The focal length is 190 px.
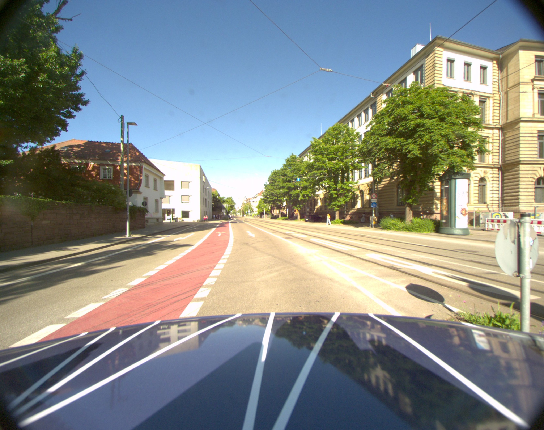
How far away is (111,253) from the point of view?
9282mm

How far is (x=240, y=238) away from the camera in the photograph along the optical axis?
1378 centimetres

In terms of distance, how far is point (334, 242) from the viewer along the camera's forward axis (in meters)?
11.1

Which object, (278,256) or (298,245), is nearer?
(278,256)

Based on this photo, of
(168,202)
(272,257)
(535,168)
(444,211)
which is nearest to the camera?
(272,257)

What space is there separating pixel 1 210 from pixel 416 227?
24673 mm

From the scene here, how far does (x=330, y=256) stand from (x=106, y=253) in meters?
10.7

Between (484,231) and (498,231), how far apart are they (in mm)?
1672

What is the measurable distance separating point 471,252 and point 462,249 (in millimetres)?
829

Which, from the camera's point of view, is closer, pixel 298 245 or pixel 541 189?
pixel 298 245

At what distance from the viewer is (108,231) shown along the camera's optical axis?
15694 millimetres

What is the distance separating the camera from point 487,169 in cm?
2172

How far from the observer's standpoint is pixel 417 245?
32.5ft

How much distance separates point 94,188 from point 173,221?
2382 cm

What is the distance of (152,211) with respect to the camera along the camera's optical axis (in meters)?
27.1

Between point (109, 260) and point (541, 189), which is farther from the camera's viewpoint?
point (541, 189)

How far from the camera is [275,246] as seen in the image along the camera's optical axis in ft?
32.7

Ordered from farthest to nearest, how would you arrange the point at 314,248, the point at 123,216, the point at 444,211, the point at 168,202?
the point at 168,202 → the point at 123,216 → the point at 444,211 → the point at 314,248

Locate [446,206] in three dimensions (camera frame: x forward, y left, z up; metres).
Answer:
(13.96, -12.68, 0.81)

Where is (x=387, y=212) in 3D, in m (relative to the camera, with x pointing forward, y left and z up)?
(25.83, -15.49, 0.67)

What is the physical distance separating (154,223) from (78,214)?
15595 millimetres

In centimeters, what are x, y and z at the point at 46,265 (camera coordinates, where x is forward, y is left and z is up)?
(740, 877, -186)

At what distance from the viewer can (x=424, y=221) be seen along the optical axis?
674 inches
